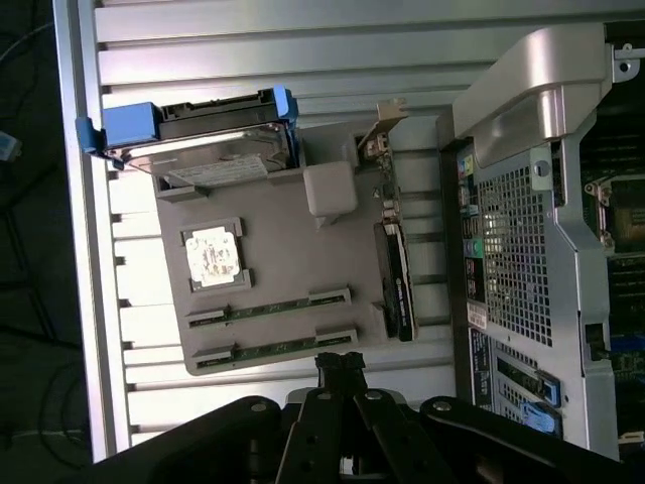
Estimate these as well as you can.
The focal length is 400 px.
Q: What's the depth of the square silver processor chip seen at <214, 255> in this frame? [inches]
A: 13.7
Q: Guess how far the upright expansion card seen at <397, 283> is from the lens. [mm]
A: 294
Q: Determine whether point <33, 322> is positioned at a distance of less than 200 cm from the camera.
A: Yes.
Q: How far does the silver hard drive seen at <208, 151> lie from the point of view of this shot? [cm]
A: 23.4
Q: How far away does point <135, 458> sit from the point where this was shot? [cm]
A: 7.8
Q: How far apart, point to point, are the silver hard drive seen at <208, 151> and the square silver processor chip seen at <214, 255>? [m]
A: 0.134
